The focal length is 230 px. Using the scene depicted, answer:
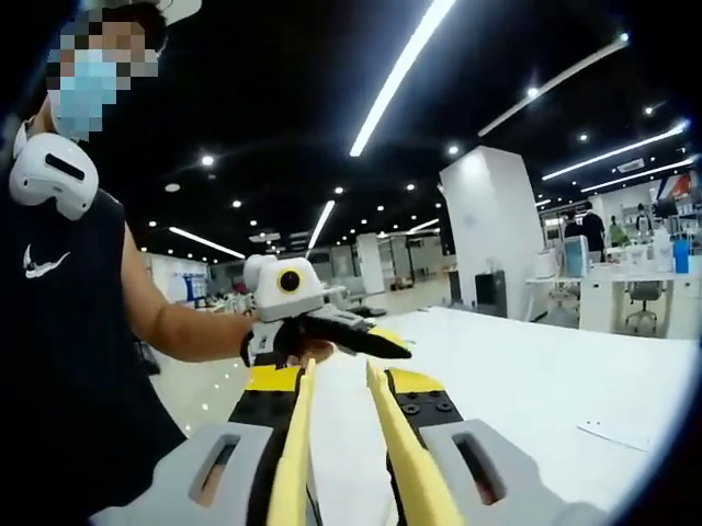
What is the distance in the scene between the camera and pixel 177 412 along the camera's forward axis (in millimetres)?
1623

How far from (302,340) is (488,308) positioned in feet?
9.416

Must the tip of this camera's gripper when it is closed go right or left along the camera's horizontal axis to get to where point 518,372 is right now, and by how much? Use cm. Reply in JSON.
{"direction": "right", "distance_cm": 59.3}

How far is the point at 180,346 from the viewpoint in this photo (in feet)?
1.106

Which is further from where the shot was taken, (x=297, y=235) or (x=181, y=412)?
(x=297, y=235)

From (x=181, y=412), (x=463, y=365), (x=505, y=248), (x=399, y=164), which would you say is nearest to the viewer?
(x=463, y=365)

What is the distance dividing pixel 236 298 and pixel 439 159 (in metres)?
5.794

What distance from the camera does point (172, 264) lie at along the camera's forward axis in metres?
4.638

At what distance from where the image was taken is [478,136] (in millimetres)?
2453

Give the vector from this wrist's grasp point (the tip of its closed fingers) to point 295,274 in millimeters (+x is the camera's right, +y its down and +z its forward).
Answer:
(-67, -48, 125)

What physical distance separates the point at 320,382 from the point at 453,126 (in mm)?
3126

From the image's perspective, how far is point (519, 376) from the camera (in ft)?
1.832

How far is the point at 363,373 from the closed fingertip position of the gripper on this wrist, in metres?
0.886

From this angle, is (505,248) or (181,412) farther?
(505,248)

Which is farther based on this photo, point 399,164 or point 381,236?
point 381,236

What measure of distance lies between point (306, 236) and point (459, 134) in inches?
153.61

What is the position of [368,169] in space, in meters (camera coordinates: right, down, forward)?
(0.338, -1.549, 3.410)

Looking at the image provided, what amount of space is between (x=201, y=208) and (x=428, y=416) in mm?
4634

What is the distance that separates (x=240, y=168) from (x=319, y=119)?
1.371 metres

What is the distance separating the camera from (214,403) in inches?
77.97

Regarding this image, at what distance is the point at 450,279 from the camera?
3621 mm

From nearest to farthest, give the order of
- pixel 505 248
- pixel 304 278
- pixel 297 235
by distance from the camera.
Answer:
pixel 304 278
pixel 505 248
pixel 297 235

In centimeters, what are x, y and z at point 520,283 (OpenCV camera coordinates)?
(217.6, 19.5, 230.5)

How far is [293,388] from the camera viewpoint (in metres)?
0.082

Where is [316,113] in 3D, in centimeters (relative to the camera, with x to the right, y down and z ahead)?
(-32.2, -166.3, 208.5)

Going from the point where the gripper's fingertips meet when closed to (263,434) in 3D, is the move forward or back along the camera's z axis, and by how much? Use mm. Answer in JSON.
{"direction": "back", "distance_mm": 75}

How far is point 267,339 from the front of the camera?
0.226m
